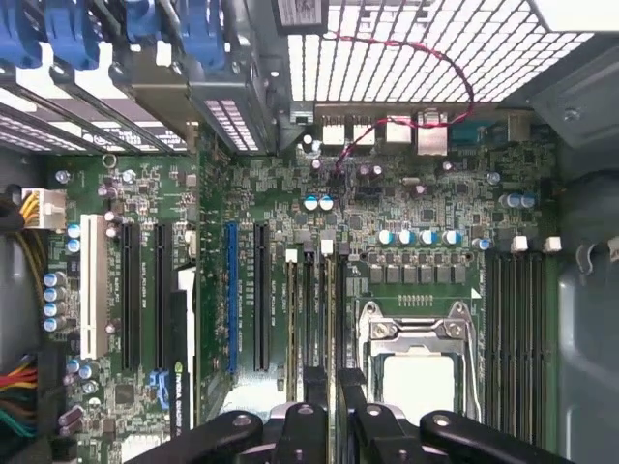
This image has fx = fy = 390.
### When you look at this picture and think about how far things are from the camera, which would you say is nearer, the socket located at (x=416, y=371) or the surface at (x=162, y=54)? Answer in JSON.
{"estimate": "surface at (x=162, y=54)"}

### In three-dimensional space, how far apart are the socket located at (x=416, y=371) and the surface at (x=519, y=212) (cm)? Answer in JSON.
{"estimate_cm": 11.9}

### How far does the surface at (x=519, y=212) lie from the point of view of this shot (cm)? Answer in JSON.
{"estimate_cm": 24.1}

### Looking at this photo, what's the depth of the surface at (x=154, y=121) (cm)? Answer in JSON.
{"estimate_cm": 17.6}

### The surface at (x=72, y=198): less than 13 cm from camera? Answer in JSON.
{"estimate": false}

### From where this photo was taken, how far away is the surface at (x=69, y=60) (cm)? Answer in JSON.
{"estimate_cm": 12.3}

